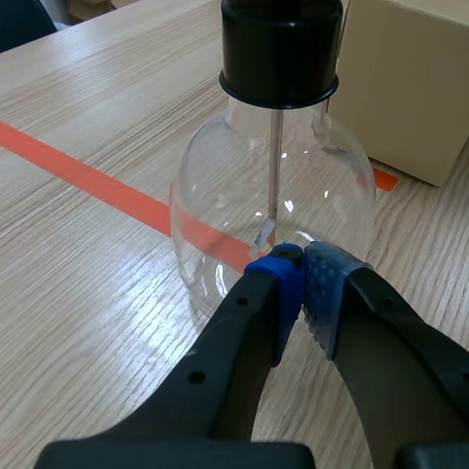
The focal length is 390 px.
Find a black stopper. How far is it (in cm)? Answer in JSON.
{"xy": [278, 44], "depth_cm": 10.6}
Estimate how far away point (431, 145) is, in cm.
25.3
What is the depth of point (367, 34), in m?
0.233
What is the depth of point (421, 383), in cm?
7.4
